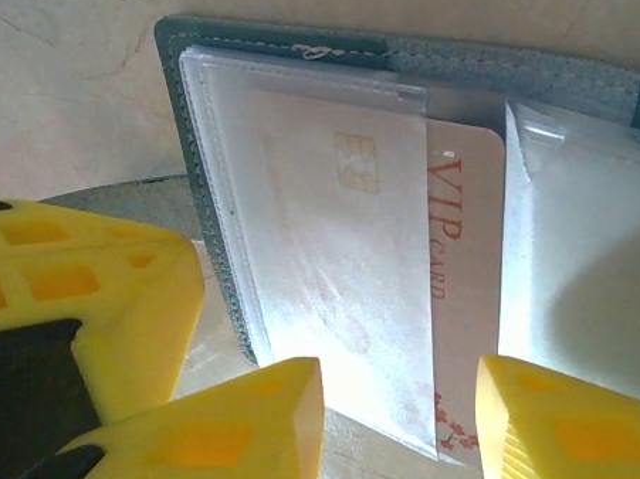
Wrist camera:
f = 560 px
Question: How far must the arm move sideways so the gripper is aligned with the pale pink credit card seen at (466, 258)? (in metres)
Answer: Right by 0.012 m.

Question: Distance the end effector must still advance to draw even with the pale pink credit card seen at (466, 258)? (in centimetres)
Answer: Around 1.4 cm.

